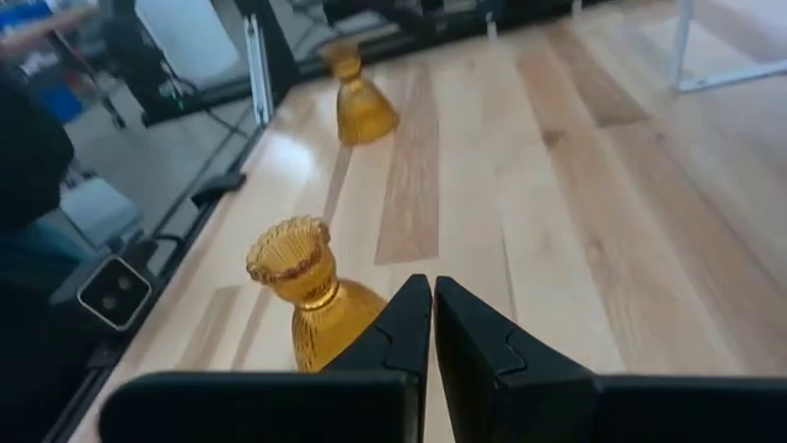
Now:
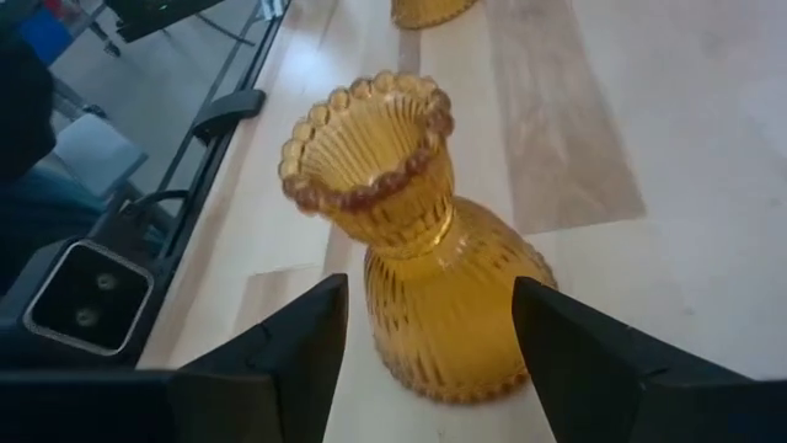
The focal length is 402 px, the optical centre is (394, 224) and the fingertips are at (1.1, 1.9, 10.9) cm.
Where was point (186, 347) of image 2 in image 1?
[166, 331]
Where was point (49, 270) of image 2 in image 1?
[92, 271]
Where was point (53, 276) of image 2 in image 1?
[96, 274]
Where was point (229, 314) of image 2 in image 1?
[199, 311]
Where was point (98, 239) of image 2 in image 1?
[124, 257]
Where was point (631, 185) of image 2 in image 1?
[436, 242]
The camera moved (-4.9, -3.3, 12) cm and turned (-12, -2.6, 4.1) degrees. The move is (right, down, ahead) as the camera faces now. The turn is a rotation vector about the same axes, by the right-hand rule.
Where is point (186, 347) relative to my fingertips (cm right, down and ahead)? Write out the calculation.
In image 1: (166, 331)
Lens distortion: small
Without the rotation = (166, 331) rotated by (12, 2.6, -4.1) degrees = (202, 257)
Parallax in y = 257 - 347 = -90 px
Pixels from centre = 257 - 224 = 33 px
Depth = (focal length * move down - pixels from centre * move ahead) / parallax = (402 * (-3.3) - 33 * 12) / (-90) = (-1326.6 - 396) / (-90) = -1722.6 / (-90) = 19.1 cm
Right of the camera = (x - centre x) * depth / focal length = (186 - 394) * 19.1 / 402 = -9.9 cm
Down from the camera = (y - centre y) * depth / focal length = (347 - 224) * 19.1 / 402 = 5.8 cm
From the fingertips = (right, down, depth) - fingertips = (-9.9, 5.8, 19.1) - (1.1, 1.9, 10.9) = (-11.0, 3.9, 8.2) cm
Between the fingers? no
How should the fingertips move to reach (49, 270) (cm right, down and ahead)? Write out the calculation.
In image 1: (92, 271)
Lens distortion: small
Without the rotation = (92, 271) rotated by (12, 2.6, -4.1) degrees = (123, 206)
Parallax in x = 123 - 49 = 74 px
Pixels from centre = 123 - 394 = -271 px
Depth = (focal length * move right - pixels from centre * move ahead) / parallax = (402 * (-4.9) - (-271) * 12) / 74 = (-1969.8 - (-3252)) / 74 = 1282.2 / 74 = 17.3 cm
Right of the camera ≈ -15.0 cm
Down from the camera ≈ 2.0 cm
From the fingertips = (right, down, depth) - fingertips = (-15.0, 2.0, 17.3) - (1.1, 1.9, 10.9) = (-16.1, 0.1, 6.4) cm
Between the fingers? no
